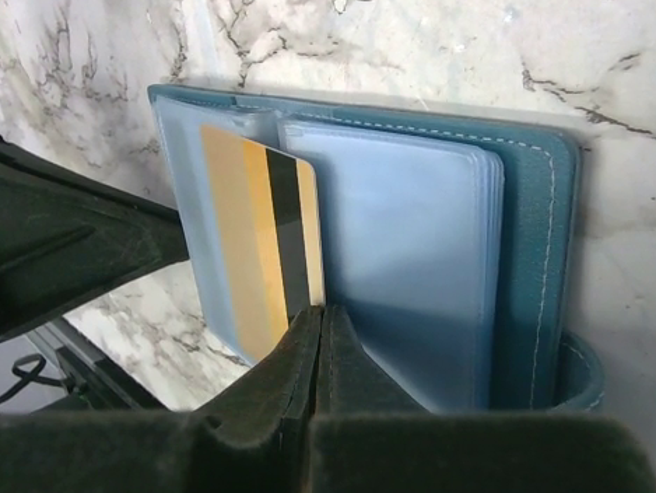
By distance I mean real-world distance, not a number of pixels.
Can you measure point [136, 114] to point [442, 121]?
~6.3 inches

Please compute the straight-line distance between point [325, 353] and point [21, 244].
~5.7 inches

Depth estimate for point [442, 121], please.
~4.4 inches

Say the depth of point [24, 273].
~7.9 inches

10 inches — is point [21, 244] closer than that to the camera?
yes

